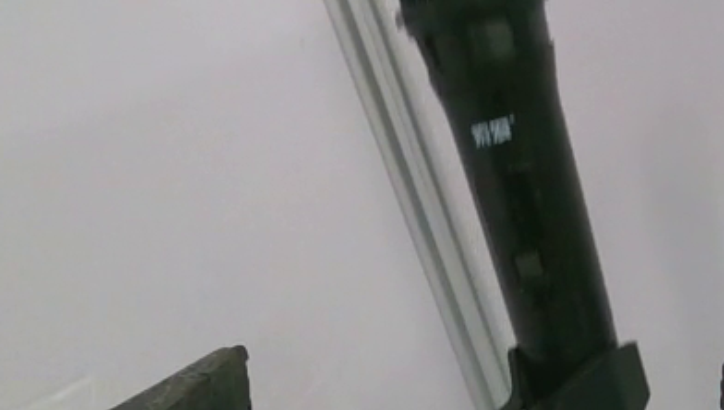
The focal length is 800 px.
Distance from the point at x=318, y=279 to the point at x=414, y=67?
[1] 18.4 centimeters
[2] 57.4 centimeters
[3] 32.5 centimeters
1
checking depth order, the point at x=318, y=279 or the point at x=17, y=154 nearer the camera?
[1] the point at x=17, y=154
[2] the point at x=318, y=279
1
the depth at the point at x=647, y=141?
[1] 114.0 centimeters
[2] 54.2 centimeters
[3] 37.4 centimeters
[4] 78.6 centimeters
2
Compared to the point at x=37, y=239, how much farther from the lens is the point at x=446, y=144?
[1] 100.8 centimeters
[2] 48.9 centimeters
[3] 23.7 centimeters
3
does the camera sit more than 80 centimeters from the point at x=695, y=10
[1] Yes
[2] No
2
